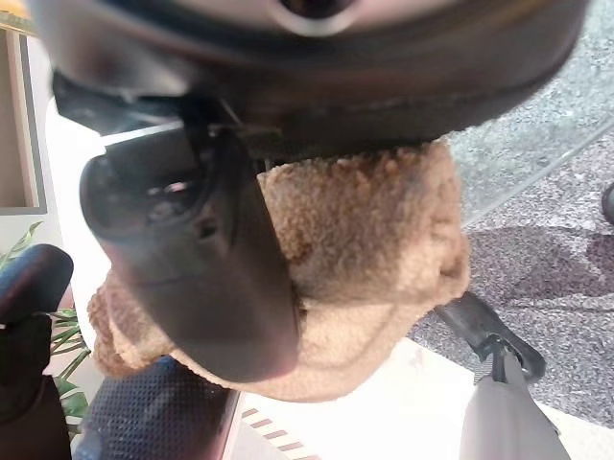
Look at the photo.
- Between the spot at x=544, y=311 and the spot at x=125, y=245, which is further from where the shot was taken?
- The spot at x=544, y=311 is more distant.
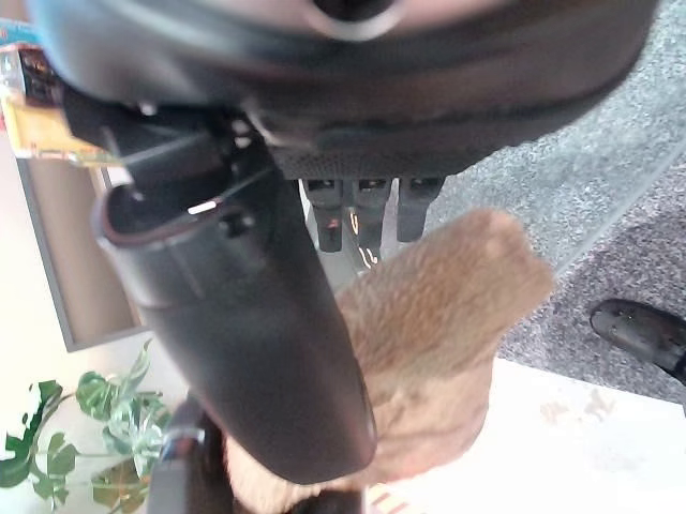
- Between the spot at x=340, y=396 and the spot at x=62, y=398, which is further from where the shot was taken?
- The spot at x=62, y=398 is more distant.
